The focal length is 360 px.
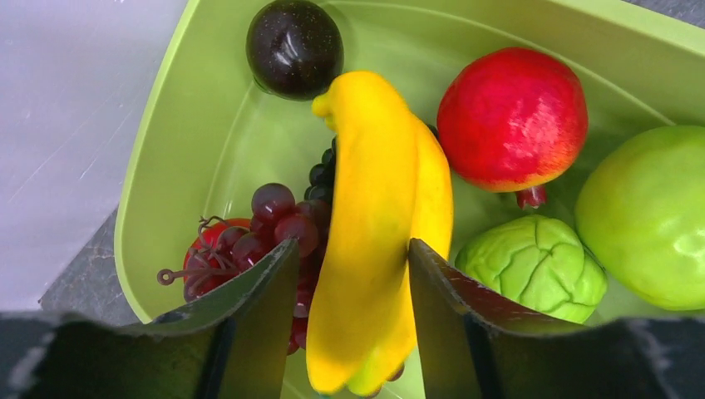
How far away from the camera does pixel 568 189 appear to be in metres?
0.210

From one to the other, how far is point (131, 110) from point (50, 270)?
0.249 meters

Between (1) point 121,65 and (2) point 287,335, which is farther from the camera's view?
(1) point 121,65

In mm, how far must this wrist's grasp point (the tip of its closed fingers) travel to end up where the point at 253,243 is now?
49

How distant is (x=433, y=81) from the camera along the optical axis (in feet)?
0.783

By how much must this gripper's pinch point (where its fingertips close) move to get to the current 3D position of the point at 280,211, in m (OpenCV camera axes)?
(-0.034, -0.013, 0.019)

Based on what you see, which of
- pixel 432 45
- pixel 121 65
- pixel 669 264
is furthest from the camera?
pixel 121 65

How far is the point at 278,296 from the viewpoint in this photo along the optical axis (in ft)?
0.358

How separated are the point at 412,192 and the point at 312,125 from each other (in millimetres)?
152

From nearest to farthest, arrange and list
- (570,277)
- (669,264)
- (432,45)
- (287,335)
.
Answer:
1. (287,335)
2. (669,264)
3. (570,277)
4. (432,45)

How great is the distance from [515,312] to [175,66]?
246mm

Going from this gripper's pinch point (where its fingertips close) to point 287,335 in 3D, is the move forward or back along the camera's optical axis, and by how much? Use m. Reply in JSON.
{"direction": "back", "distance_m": 0.027}

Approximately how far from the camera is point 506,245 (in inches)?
7.03

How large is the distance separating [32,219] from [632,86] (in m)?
0.455

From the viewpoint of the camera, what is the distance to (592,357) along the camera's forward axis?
3.9 cm

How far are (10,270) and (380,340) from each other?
0.424 metres

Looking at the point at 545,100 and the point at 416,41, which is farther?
the point at 416,41

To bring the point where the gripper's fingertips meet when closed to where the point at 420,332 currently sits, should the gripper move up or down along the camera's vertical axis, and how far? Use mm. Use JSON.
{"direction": "down", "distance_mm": 26}

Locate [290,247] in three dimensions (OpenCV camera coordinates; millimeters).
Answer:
(-25, 17, 133)

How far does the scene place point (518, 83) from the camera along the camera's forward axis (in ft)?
0.537

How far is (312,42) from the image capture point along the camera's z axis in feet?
0.730

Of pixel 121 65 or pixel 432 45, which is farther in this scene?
pixel 121 65

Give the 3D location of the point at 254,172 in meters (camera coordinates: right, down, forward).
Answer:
(-0.086, -0.024, 0.298)

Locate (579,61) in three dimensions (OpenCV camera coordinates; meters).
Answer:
(0.106, -0.067, 0.171)

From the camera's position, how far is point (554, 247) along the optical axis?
17.0 centimetres

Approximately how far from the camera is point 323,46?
0.746ft

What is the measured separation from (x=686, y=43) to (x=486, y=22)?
0.274 ft
